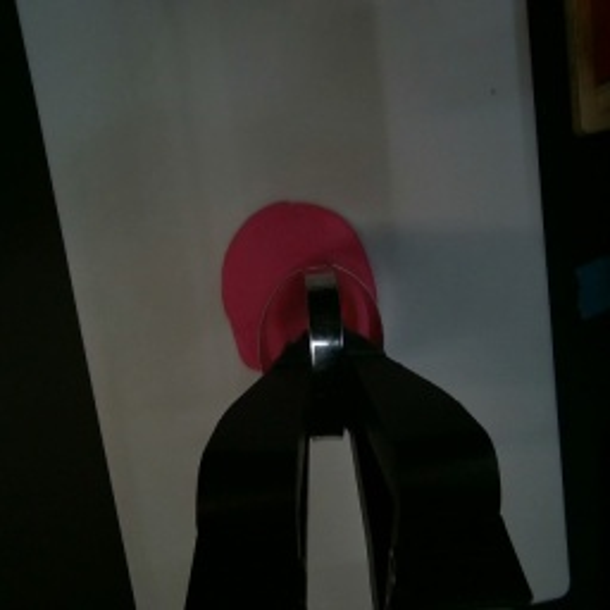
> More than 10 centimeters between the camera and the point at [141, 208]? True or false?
True
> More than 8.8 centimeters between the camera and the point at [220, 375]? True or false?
True
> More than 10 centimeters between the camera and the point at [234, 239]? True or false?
True
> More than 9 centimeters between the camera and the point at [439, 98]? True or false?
True
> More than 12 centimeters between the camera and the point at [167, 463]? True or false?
True
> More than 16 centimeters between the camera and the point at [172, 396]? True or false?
True
